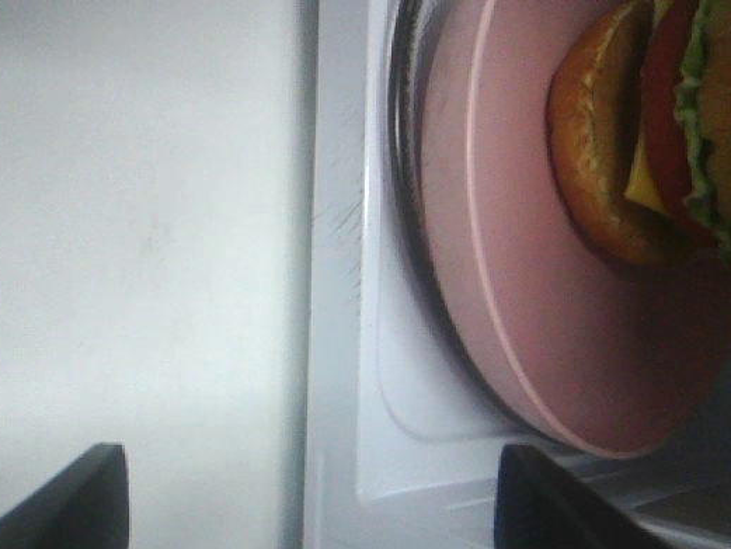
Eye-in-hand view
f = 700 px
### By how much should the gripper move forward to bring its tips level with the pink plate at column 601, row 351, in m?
0.165 meters.

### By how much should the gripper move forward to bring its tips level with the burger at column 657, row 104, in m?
0.147 meters.

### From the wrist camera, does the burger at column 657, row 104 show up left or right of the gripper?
Right.

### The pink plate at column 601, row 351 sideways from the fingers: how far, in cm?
12.3 centimeters right.

